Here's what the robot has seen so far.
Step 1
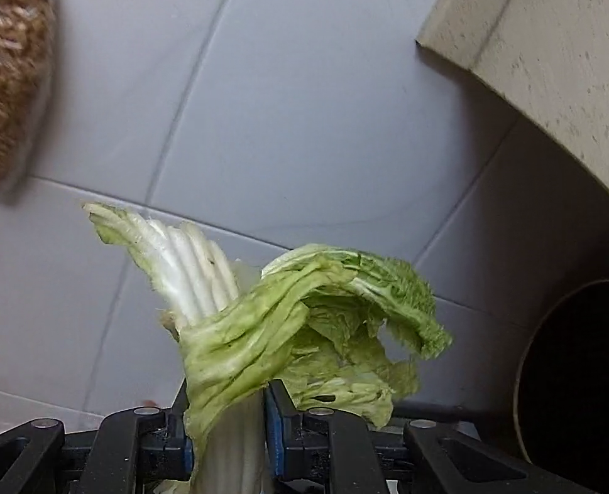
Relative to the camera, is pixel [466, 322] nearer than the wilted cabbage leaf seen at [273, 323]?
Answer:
no
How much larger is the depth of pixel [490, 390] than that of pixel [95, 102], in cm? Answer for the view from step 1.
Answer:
approx. 29.9cm
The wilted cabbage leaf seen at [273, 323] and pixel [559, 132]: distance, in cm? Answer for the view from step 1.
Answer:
approx. 21.1cm
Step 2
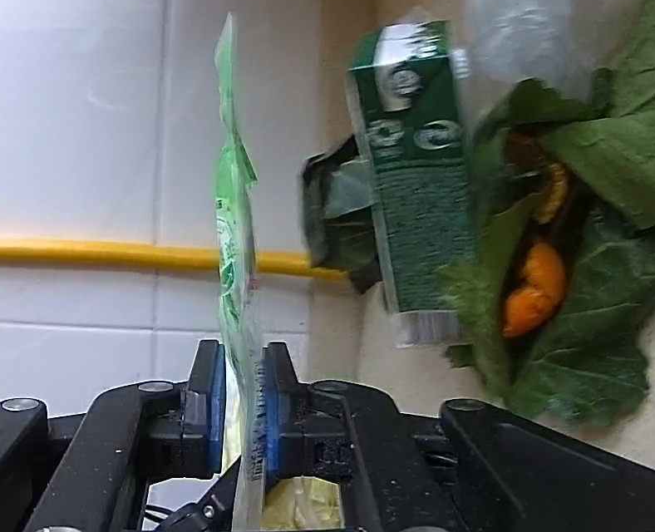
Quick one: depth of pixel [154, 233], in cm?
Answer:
approx. 48.8cm
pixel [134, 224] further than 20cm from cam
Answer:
yes
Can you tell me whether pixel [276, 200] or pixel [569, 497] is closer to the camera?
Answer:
pixel [569, 497]
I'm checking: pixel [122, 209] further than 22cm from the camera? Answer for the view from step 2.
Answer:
yes
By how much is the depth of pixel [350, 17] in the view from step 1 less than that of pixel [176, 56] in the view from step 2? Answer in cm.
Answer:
17.3cm
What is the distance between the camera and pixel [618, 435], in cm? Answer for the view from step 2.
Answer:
approx. 20.5cm
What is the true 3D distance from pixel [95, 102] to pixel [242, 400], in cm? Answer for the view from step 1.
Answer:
approx. 27.3cm
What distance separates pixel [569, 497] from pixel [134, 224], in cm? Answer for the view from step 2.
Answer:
approx. 46.1cm
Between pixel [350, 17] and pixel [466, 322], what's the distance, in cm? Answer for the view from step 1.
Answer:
approx. 35.1cm
